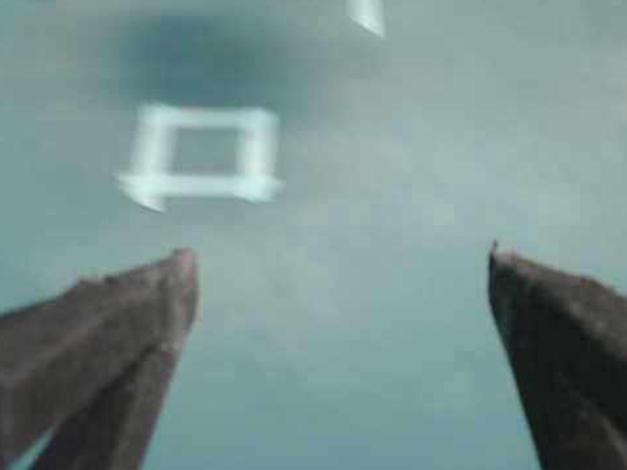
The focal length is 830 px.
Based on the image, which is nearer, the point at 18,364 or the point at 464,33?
the point at 18,364

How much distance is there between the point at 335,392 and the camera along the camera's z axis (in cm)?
36.8

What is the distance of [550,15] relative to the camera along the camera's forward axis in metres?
0.527

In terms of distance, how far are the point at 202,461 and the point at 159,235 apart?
0.119 m

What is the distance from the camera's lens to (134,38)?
493 mm

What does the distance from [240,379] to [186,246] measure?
0.076 m

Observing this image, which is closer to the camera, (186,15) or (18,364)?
(18,364)

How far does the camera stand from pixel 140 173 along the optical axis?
43.5cm

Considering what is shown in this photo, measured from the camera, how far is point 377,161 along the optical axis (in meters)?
0.448

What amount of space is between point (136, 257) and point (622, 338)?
33.1 cm

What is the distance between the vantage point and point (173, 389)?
0.365m

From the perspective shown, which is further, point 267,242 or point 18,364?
point 267,242

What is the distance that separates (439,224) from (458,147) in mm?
56

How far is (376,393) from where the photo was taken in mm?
368

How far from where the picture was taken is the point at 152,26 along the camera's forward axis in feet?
1.637

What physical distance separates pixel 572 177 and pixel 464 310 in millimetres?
110

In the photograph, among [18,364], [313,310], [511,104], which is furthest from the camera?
[511,104]

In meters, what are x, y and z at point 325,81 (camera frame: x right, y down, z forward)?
(0.007, -0.088, 0.482)

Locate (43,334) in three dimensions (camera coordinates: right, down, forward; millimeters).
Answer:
(-31, 12, 98)

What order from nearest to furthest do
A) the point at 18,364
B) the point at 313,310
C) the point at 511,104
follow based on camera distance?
the point at 18,364
the point at 313,310
the point at 511,104

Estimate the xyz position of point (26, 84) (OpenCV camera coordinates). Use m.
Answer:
(-0.159, -0.084, 0.466)

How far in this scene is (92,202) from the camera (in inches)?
16.61

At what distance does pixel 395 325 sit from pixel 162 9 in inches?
9.89
